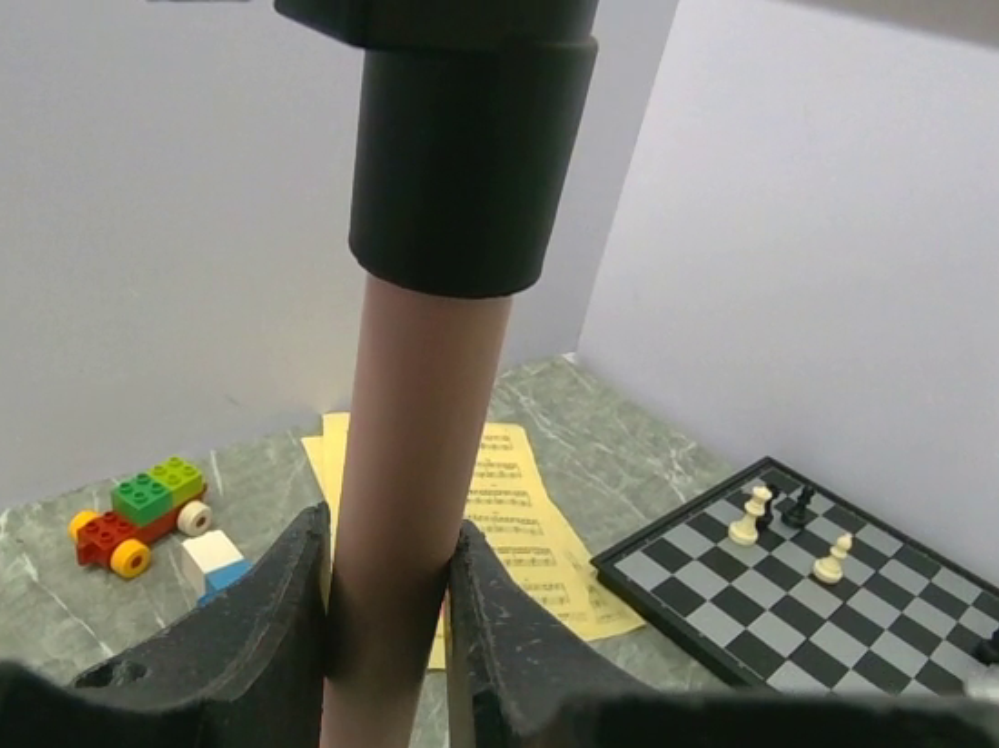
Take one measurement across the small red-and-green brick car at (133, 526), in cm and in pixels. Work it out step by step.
Physical size ≈ 10.9 cm
Opposite edges: (78, 563), (202, 480)
Size in pixels = √((202 − 78)² + (563 − 480)²) = 149 px
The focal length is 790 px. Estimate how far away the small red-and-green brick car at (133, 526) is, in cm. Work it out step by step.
Depth = focal length × physical size / size in pixels = 790 × 10.9 / 149 = 57.8 cm
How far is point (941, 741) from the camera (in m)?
0.03
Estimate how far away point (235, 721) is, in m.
0.07
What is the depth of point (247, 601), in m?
0.10
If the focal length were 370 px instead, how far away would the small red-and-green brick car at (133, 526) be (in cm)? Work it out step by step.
Depth = focal length × physical size / size in pixels = 370 × 10.9 / 149 = 27.1 cm
